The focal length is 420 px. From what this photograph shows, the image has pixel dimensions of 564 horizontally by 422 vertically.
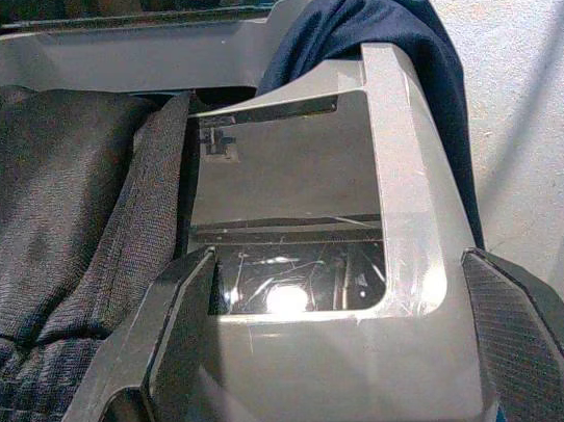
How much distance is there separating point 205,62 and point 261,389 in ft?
1.129

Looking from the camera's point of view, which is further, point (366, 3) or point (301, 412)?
point (366, 3)

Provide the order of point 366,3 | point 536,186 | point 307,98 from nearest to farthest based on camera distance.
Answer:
point 307,98, point 366,3, point 536,186

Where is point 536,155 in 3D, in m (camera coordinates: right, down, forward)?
(0.330, -0.072, 0.528)

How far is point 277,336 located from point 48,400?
0.052 m

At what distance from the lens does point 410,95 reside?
16.9cm

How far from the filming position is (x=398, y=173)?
134 millimetres

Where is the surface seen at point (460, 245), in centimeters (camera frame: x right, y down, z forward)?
(4.9, 1.0, 11.3)

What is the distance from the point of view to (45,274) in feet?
0.361

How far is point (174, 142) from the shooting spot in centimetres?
13.9

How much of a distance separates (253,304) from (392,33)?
160 millimetres

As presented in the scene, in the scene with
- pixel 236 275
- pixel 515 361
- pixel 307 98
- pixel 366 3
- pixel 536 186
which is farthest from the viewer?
pixel 536 186

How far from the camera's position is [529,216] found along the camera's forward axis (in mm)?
560

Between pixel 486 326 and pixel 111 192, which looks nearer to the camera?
pixel 486 326

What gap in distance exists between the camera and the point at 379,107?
16.4cm

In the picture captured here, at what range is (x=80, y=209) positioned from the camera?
5.10 inches

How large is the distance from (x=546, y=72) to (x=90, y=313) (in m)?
0.567

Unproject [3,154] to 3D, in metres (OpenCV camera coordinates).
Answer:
(-0.099, -0.020, 0.151)

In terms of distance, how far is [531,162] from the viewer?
532mm

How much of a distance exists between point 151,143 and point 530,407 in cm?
12.4

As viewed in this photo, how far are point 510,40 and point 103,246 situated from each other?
531mm

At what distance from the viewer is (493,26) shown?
1.578ft

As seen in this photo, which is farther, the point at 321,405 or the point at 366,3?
the point at 366,3
